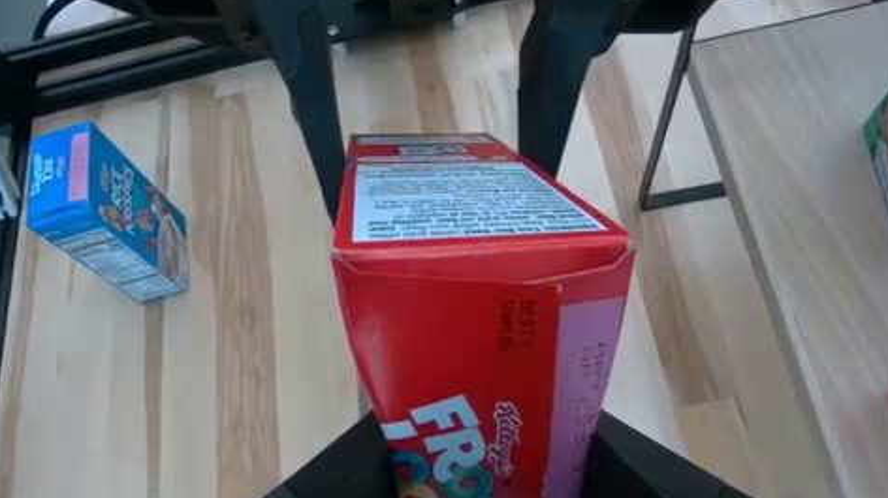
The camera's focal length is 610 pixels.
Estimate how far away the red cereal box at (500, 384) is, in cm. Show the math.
Actual span ≈ 3.6 cm
Edges: (357, 363), (602, 399)
Apparent span = √((602 − 357)² + (399 − 363)²) = 248 px
Distance from the camera = focal length × actual span ÷ apparent span = 610 × 3.6 ÷ 248 = 8.9 cm
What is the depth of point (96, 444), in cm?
44.8
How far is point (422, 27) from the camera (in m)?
0.531
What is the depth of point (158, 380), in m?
0.458
